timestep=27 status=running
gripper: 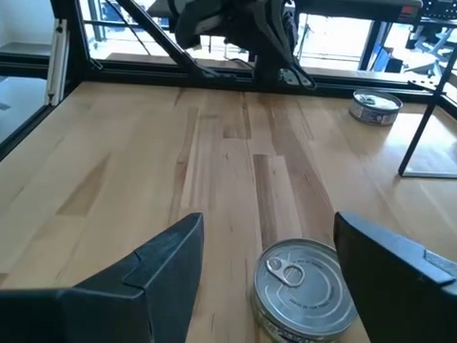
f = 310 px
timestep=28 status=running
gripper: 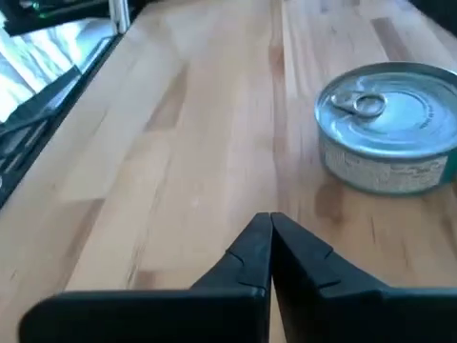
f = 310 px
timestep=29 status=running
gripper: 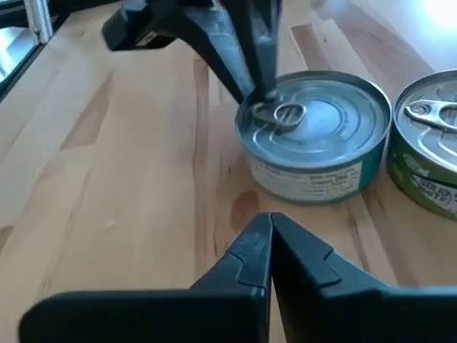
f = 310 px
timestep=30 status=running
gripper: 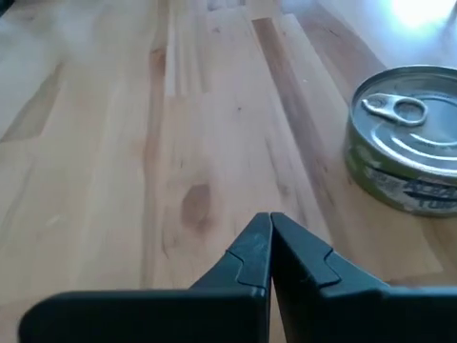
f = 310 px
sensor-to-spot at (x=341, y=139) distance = 19.2 centimetres
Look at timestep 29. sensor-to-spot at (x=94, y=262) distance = 17.8 centimetres
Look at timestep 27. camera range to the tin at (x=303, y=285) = 23.9 centimetres
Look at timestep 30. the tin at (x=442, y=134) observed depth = 14.4 centimetres
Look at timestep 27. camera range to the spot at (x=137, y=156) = 41.5 centimetres
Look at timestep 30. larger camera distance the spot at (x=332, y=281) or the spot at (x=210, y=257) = the spot at (x=210, y=257)
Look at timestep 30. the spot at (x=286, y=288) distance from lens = 8.1 centimetres
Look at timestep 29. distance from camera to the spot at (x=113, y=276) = 16.9 centimetres
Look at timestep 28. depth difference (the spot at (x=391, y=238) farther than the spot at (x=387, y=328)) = 11.6 centimetres
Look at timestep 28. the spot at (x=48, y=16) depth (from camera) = 56.9 centimetres
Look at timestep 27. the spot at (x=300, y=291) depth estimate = 23.5 centimetres
